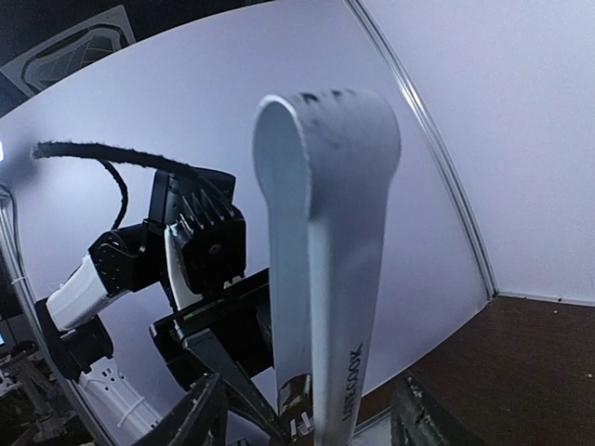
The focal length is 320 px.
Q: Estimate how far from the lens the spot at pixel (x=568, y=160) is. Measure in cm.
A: 42.3
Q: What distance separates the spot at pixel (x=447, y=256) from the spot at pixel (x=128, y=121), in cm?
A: 80.0
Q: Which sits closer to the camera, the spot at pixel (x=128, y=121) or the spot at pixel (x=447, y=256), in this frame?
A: spot at pixel (x=128, y=121)
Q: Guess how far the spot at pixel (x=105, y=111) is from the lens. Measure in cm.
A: 56.5
